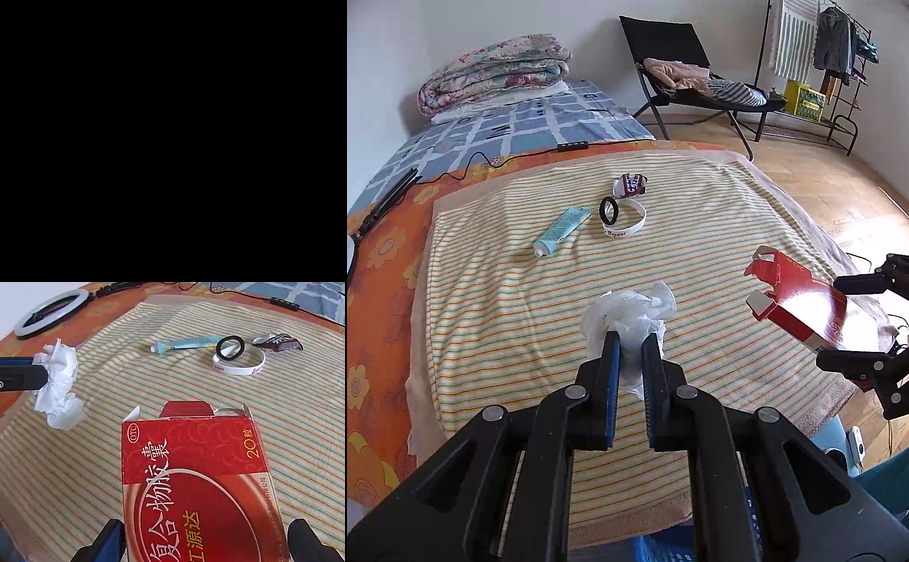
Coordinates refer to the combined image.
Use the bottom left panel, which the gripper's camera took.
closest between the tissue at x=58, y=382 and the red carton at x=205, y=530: the red carton
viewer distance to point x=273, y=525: 10.0 centimetres
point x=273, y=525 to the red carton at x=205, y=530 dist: 3.3 centimetres
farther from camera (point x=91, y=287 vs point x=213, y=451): point x=91, y=287
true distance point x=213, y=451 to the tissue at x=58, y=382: 12.2 centimetres
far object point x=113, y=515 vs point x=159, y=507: point x=113, y=515
